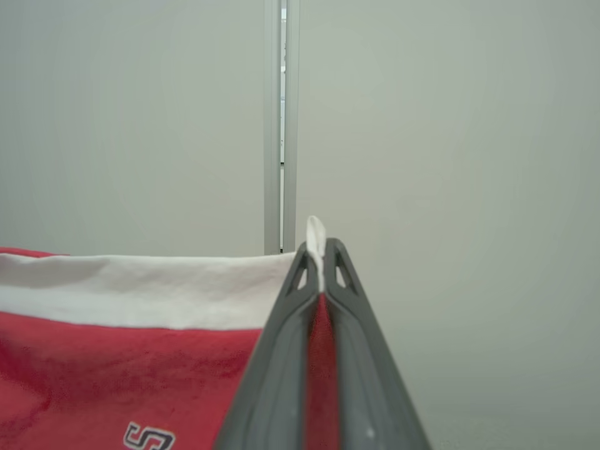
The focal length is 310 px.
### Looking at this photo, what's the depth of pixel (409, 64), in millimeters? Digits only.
638

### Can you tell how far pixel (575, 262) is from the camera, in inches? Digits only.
23.6

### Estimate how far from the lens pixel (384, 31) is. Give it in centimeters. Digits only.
64.4

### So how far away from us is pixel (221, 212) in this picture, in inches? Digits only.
30.6

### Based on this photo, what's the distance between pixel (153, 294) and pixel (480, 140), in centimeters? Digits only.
68.4

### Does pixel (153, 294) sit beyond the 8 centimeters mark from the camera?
yes

